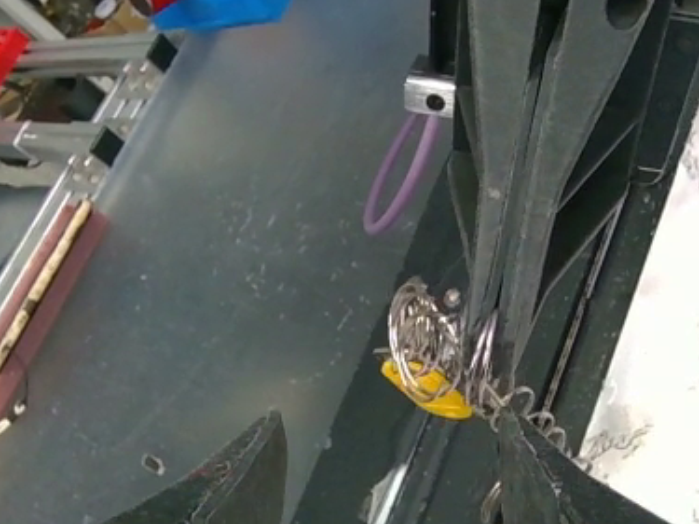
Measured from the camera, the closer of pixel 176,345 and pixel 148,215 is pixel 176,345.
Measured from the camera, pixel 535,146 is 0.157m away.
The camera is separated from pixel 342,146 by 0.583m.
Measured from the camera, pixel 349,12 is 0.669m away.
The distance between the lens and pixel 41,288 is 0.629m.
From the viewpoint of this photo, pixel 368,10 is 0.656m away.
The vector from pixel 342,146 to pixel 349,12 has a length of 0.155m.
The distance from pixel 368,10 to pixel 535,146 is 0.535m.
